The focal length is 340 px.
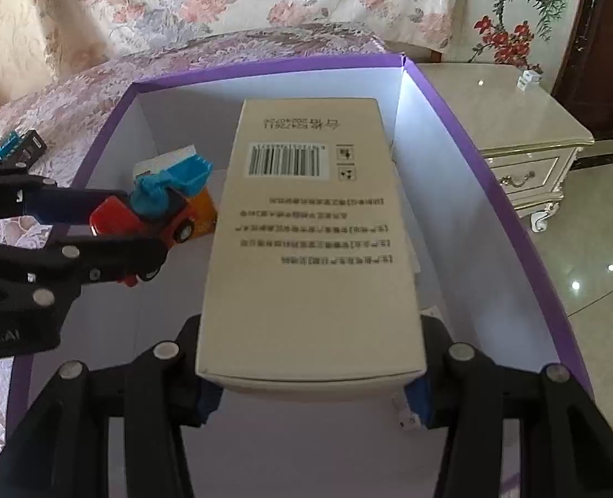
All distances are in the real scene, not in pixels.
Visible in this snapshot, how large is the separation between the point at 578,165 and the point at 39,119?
2.070m

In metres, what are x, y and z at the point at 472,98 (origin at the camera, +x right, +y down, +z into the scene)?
(0.472, -0.413, 0.808)

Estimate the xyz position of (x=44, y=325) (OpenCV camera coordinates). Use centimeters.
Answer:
(-7.3, 2.5, 7.3)

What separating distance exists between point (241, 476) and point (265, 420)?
0.042m

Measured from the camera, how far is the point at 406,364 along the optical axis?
70 mm

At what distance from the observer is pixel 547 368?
0.066 m

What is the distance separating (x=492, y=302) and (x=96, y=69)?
80.6cm

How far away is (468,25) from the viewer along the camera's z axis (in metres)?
0.827

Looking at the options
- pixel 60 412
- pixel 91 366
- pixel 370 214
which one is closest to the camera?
pixel 60 412

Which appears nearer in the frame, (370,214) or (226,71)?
(370,214)

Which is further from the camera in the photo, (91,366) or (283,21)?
(283,21)

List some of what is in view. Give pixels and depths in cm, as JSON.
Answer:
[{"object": "barcode", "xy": [287, 161], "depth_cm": 9.6}, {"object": "marble-topped cabinet", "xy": [514, 118], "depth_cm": 74.9}]

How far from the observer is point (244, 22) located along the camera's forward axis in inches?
28.95

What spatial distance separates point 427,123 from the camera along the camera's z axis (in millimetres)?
226

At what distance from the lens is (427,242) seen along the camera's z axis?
0.849 ft

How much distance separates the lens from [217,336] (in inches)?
2.85

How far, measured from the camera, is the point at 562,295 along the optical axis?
943 mm

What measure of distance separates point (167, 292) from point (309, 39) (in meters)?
0.514
